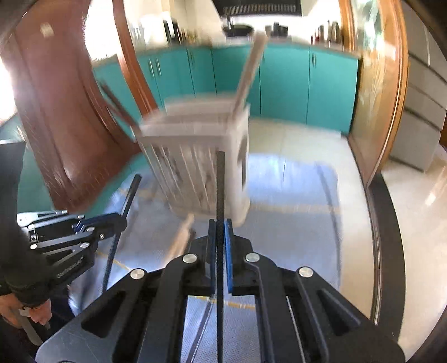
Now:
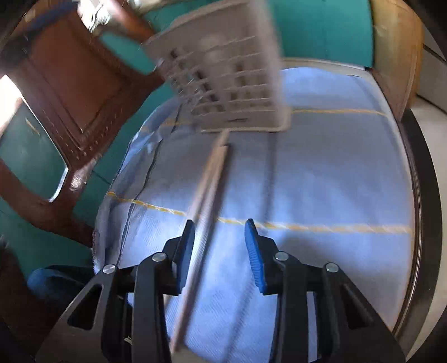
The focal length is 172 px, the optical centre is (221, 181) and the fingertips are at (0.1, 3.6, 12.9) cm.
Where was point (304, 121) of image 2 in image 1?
[259, 217]
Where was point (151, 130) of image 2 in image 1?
[128, 194]
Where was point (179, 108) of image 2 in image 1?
[156, 184]
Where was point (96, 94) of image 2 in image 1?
[88, 150]
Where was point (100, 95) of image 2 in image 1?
[92, 152]
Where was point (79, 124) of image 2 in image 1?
[71, 179]
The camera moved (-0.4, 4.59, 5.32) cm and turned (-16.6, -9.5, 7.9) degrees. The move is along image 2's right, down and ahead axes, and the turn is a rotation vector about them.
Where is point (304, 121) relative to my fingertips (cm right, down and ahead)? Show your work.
Same point in image 1: (259, 217)
Lens distortion: too large to triangulate
Estimated depth ≈ 18.7 cm
Right of the camera ≈ 10.4 cm
Down from the camera ≈ -7.4 cm
From the fingertips = (right, down, depth) - fingertips = (10.4, -7.4, 18.7) - (0.1, 3.6, 12.9) = (10.3, -11.0, 5.8) cm
If I closed now, would that point be between the fingertips? no
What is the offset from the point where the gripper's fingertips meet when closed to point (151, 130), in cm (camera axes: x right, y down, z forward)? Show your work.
Same point in image 1: (128, 194)
Lens distortion: too large to triangulate
Estimated depth ≈ 27.9 cm
Right of the camera ≈ -12.5 cm
Down from the camera ≈ -9.1 cm
From the fingertips = (right, down, depth) - fingertips = (-12.5, -9.1, 27.9) - (0.1, 3.6, 12.9) = (-12.6, -12.7, 15.0) cm
If I closed now, would that point be between the fingertips? no
